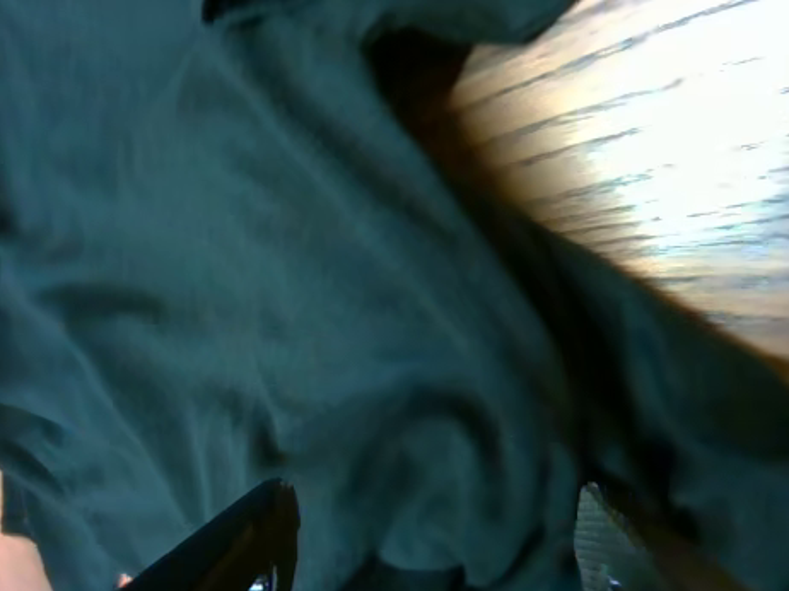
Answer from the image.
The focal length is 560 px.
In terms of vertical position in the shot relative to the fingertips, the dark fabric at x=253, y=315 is further up.
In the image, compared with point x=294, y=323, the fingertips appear lower.
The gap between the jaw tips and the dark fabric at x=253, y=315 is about 12.9 cm.
